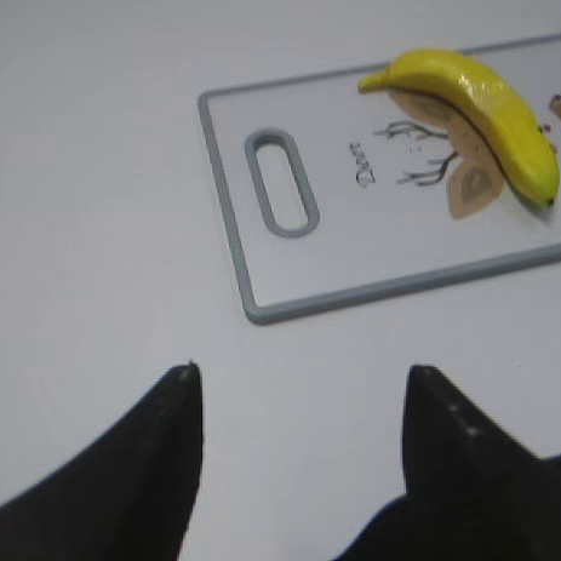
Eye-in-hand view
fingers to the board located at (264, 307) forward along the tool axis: 10.0 in.
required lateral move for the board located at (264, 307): Left.
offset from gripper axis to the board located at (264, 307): 0.8 in to the left and 3.9 in down.
